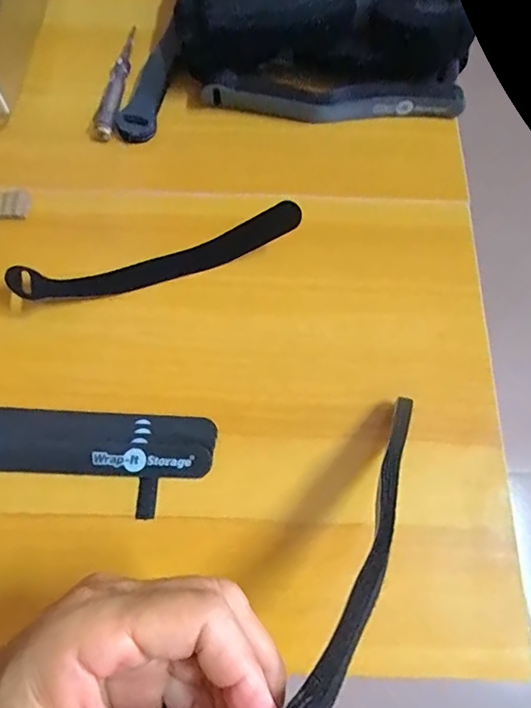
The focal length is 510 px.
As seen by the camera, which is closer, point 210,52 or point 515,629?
point 515,629

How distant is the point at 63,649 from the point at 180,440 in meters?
0.153

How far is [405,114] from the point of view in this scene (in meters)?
0.400

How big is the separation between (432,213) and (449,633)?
0.284 meters

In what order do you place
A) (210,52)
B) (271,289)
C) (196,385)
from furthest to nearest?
(210,52) → (271,289) → (196,385)

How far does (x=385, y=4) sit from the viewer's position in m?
0.369

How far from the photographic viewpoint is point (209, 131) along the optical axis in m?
0.401

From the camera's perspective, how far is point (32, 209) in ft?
1.213

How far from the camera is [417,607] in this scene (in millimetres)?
281

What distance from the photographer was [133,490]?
0.294m

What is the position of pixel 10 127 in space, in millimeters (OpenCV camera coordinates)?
(-199, -177, 398)

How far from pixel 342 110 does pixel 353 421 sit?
0.243 metres

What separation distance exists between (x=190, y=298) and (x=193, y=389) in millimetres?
64

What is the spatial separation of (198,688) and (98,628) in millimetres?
52

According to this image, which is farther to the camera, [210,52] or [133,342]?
[210,52]

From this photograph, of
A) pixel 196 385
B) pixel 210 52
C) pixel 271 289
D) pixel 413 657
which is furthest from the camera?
pixel 210 52

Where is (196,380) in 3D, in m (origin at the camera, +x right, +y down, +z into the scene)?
(-0.043, 0.017, 0.319)

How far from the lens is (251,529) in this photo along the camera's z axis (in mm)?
289

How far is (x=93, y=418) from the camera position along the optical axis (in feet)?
1.004

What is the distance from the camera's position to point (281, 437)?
31.1cm

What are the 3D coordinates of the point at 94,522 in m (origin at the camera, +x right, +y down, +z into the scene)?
(-0.096, 0.095, 0.289)

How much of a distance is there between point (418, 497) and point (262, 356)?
0.417ft

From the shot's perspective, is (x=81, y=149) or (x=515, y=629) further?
(x=81, y=149)
